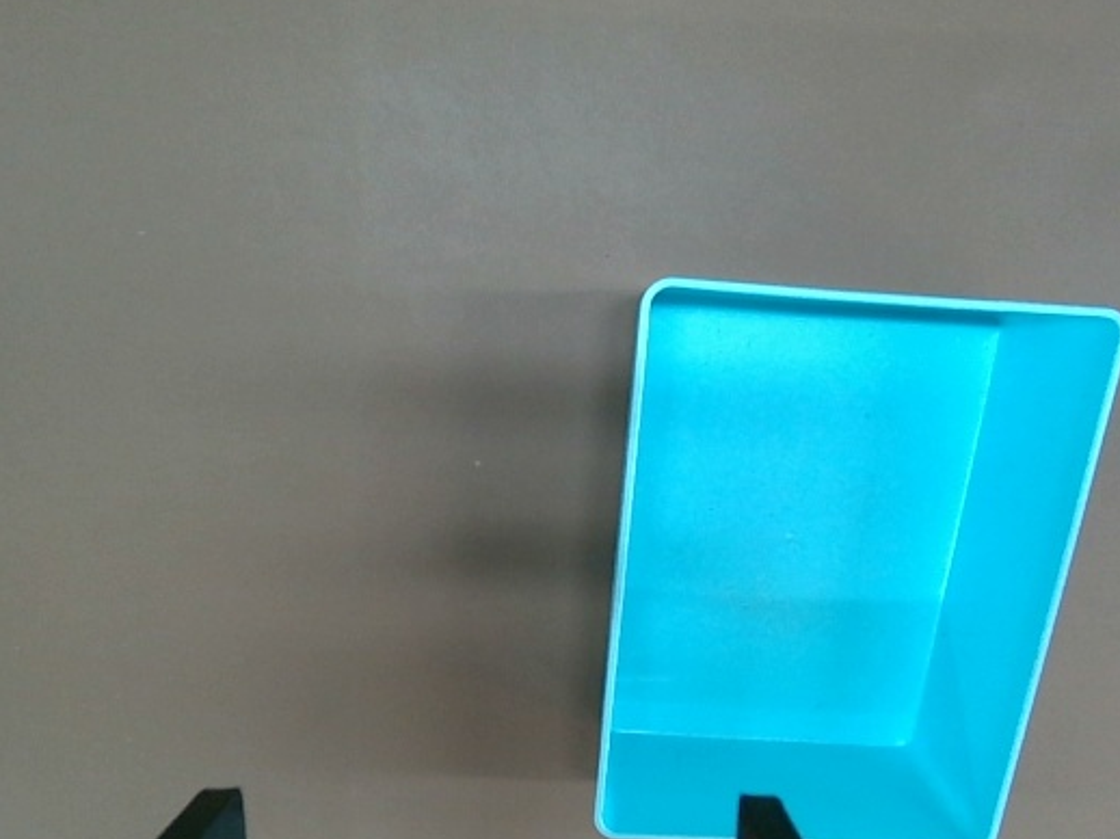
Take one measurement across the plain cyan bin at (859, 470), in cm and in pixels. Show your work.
Real span ≈ 25.2 cm
Opposite edges: (619, 553), (1063, 590)
Span in the image = √((1063 − 619)² + (590 − 553)²) = 446 px
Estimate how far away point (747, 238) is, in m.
0.488
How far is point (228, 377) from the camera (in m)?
0.510
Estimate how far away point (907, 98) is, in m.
0.466
